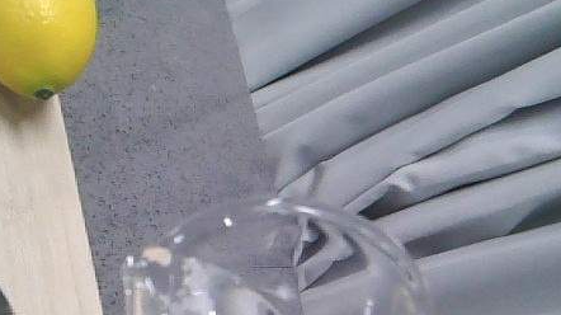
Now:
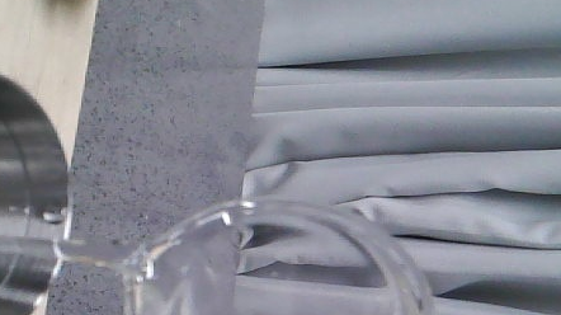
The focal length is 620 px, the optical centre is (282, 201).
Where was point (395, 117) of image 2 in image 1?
[393, 83]
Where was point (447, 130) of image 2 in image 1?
[448, 73]
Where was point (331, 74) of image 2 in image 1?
[320, 68]
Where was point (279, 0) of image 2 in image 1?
[245, 23]
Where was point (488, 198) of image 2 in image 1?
[515, 121]
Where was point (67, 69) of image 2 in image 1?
[55, 176]
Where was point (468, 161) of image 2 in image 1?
[481, 94]
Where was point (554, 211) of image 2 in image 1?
out of view
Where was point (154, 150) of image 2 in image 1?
[175, 211]
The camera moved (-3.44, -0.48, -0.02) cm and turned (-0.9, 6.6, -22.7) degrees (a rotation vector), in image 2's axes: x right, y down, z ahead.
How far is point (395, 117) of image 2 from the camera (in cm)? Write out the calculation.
Match in image 1: (393, 83)
Lens distortion: small
Without the rotation = (393, 83) rotated by (0.9, -6.6, 22.7) degrees = (361, 113)
Shift in x = 361 − 395 = -34 px
Pixels from centre = 361 − 282 = 79 px
Depth = (focal length × move right − pixels from centre × move ahead) ÷ shift = (620 × (-3.44) − 79 × (-0.02)) ÷ (-34) = (-2132.8 − (-1.58)) ÷ (-34) = -2131.22 ÷ (-34) = 62.7 cm
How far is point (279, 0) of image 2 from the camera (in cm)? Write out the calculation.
Match in image 1: (245, 23)
Lens distortion: small
Without the rotation = (245, 23) rotated by (0.9, -6.6, 22.7) degrees = (249, -3)
Shift in x = 249 − 279 = -30 px
Pixels from centre = 249 − 282 = -33 px
Depth = (focal length × move right − pixels from centre × move ahead) ÷ shift = (620 × (-3.44) − (-33) × (-0.02)) ÷ (-30) = (-2132.8 − 0.66) ÷ (-30) = -2133.46 ÷ (-30) = 71.1 cm
